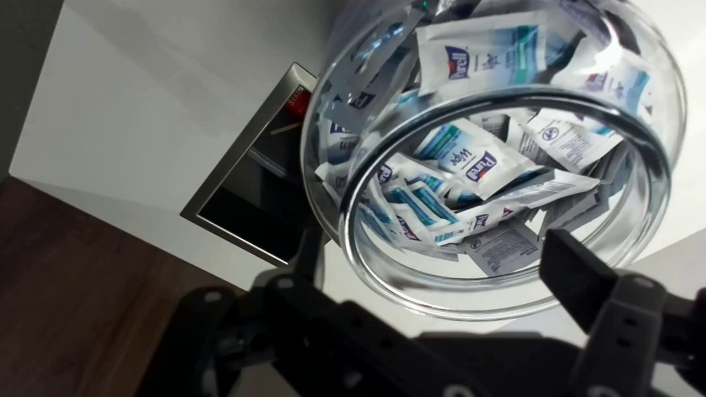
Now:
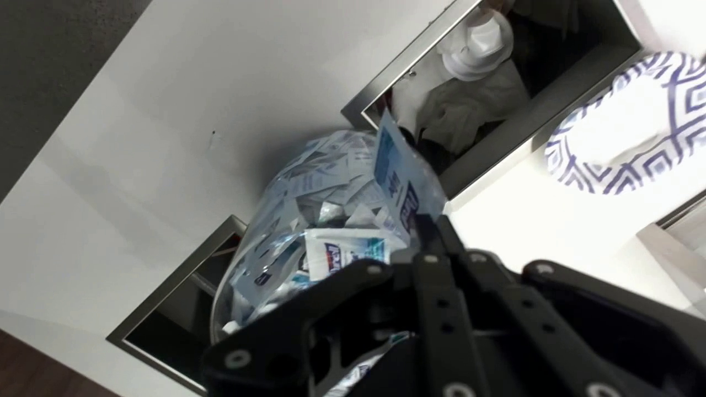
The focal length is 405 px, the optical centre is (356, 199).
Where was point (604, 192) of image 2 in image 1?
out of view
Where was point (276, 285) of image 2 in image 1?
[381, 105]
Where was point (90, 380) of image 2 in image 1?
[171, 255]
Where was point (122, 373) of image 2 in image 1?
[201, 247]
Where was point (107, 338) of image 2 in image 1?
[181, 214]
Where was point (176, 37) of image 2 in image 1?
out of view
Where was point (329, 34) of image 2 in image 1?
out of view
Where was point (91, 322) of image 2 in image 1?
[162, 198]
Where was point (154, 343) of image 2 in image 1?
[227, 217]
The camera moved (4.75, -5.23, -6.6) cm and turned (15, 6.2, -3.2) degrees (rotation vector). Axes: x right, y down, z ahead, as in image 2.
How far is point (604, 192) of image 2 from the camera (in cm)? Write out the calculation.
Match in image 1: out of view, so can't triangulate
Depth by eye ≈ 43.5 cm
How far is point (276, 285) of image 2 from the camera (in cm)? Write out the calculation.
Match in image 1: (381, 105)
Lens distortion: small
Without the rotation = (381, 105) rotated by (-15, -6.2, 3.2) degrees = (339, 213)
Disparity in y = 213 − 285 = -72 px
Pixels from centre = 213 − 199 = 14 px
Depth = (focal length × move down − pixels from centre × move ahead) ÷ disparity = (405 × (-5.23) − 14 × (-6.6)) ÷ (-72) = (-2118.15 − (-92.4)) ÷ (-72) = -2025.75 ÷ (-72) = 28.1 cm
